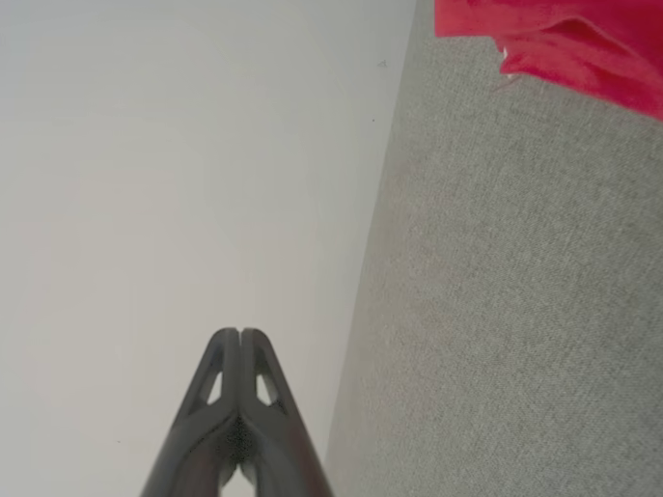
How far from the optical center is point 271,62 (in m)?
0.550

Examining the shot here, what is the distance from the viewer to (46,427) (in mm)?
666

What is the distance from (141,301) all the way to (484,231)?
513 millimetres

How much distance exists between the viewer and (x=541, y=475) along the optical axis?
0.659 feet

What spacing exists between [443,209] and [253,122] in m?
0.353

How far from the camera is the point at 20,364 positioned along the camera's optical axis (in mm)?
612

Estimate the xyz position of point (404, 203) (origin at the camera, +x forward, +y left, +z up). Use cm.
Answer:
(33.8, -4.8, 3.0)

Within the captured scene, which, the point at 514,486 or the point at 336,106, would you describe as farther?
the point at 336,106

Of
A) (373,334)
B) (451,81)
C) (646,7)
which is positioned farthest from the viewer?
(373,334)

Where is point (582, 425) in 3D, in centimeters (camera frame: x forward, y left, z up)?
(18.4, -8.7, -6.2)

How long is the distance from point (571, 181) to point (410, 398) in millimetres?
177

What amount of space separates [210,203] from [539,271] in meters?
0.461

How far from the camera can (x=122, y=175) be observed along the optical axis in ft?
1.808

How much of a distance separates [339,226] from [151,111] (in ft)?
0.931

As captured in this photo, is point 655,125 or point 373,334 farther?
point 373,334

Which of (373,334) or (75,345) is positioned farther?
(75,345)

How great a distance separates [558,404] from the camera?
193mm

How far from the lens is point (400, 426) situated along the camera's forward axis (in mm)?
330

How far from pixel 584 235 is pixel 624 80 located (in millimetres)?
52

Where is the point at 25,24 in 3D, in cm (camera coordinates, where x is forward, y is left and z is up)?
(45.7, 32.3, 24.2)

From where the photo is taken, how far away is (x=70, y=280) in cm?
58.5

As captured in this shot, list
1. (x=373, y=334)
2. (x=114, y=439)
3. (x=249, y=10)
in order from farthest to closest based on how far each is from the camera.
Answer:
(x=114, y=439), (x=249, y=10), (x=373, y=334)

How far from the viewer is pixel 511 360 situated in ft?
0.722
